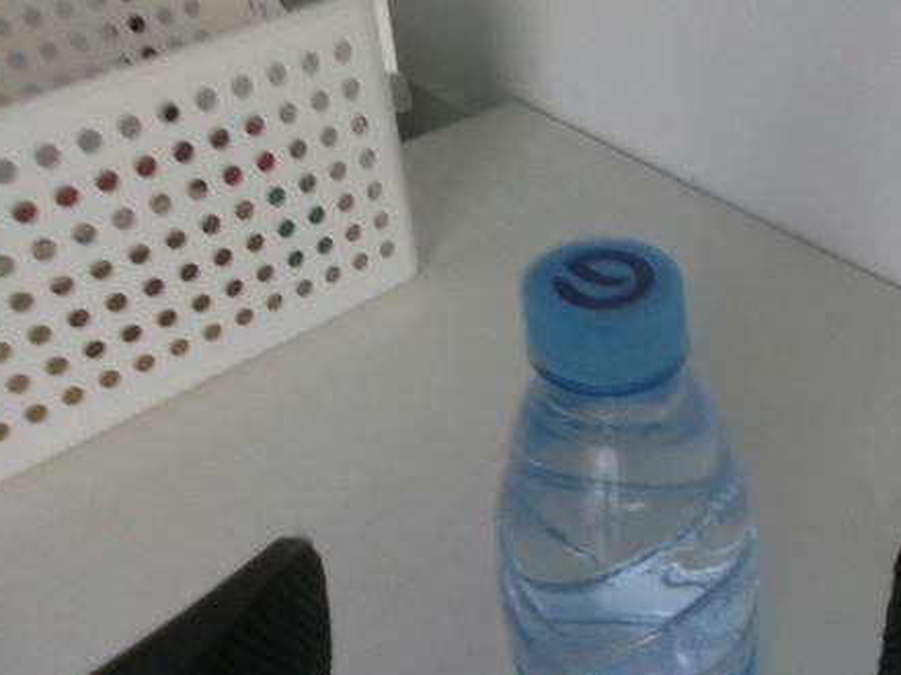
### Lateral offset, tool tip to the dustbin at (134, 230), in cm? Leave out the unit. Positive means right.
-17.5

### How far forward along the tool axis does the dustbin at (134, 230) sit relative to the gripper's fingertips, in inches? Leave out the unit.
10.1

